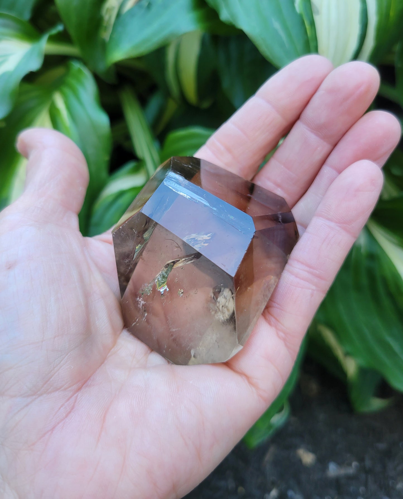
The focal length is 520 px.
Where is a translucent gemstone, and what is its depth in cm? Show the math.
Location: (200, 259)
Edges: (173, 362), (222, 169)
Span in pixels = √((222 − 173)² + (362 − 169)²) = 199 px
Physical span ≈ 6.3 cm
Distance = focal length × physical span ÷ span in pixels = 520 × 6.3 ÷ 199 = 16.5 cm
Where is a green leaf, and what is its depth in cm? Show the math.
Location: (84, 127)
Edges: (70, 61), (85, 231)
Span in pixels = √((85 − 70)² + (231 − 61)²) = 171 px
Physical span ≈ 6.9 cm
Distance = focal length × physical span ÷ span in pixels = 520 × 6.9 ÷ 171 = 21.0 cm
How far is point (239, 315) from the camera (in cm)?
16.1
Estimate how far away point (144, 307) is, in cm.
16.8
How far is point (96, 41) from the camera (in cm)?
20.8
